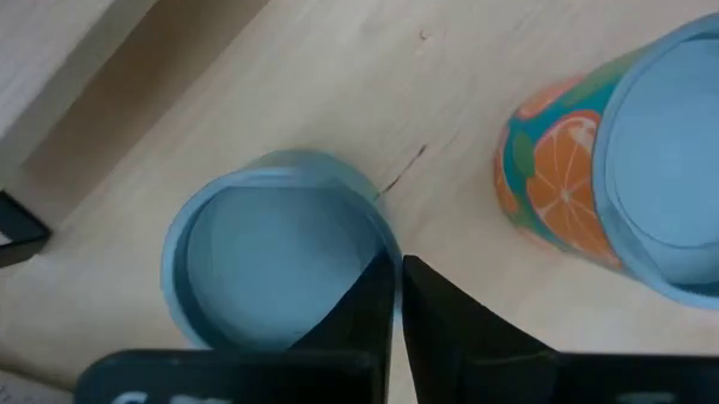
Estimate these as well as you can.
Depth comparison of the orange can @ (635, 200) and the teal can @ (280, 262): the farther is the teal can.
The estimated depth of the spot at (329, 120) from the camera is 13.6 cm.
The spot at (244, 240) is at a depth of 11.7 cm.
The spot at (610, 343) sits 14.9 cm from the camera.
